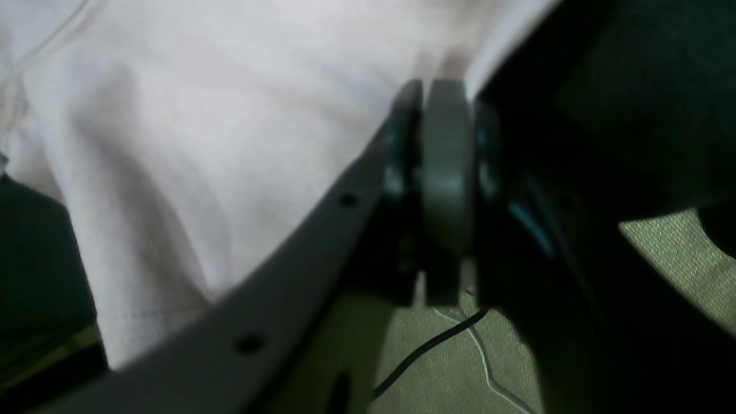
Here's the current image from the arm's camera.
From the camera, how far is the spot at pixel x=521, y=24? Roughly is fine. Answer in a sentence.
Relative to the camera, the spot at pixel x=521, y=24 sits at a depth of 10 centimetres.
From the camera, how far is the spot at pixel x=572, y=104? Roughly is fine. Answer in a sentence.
Relative to the camera, the spot at pixel x=572, y=104 sits at a depth of 10 centimetres.
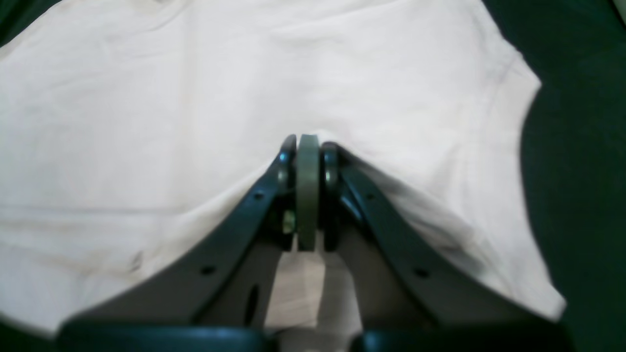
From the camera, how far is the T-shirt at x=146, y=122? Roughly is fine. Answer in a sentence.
Relative to the camera, the T-shirt at x=146, y=122 sits at a depth of 25 centimetres.
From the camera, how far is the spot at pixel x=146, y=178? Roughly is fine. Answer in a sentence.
Relative to the camera, the spot at pixel x=146, y=178 sits at a depth of 23 centimetres.
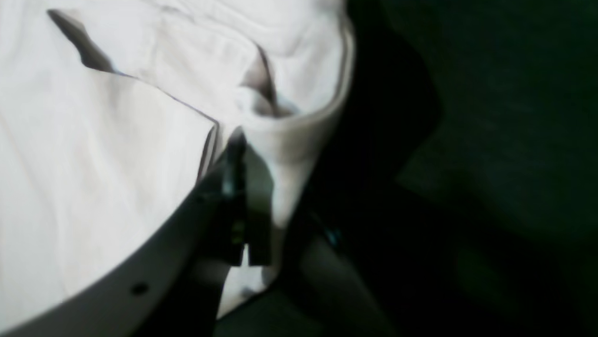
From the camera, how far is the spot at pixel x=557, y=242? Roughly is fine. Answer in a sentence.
Relative to the camera, the spot at pixel x=557, y=242 sits at a depth of 8 centimetres.
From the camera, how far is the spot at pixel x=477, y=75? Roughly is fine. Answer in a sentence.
Relative to the camera, the spot at pixel x=477, y=75 sits at a depth of 8 centimetres.
